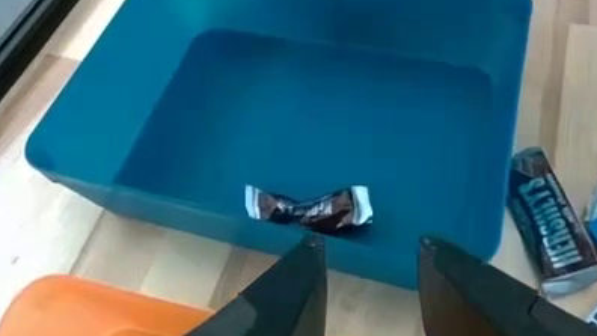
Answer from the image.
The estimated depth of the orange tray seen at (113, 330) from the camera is 28.1 cm.
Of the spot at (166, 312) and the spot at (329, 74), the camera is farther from the spot at (329, 74).
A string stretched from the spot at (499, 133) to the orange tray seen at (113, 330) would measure 24.6 cm.
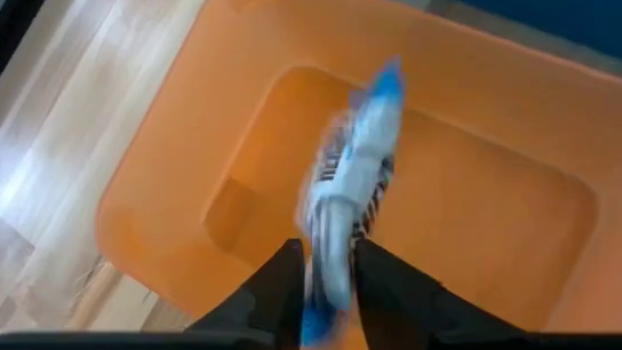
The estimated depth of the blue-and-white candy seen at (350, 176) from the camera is 10.2 cm.
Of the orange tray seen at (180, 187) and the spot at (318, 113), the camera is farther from the spot at (318, 113).
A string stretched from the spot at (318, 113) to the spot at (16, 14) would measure 21.4 cm.
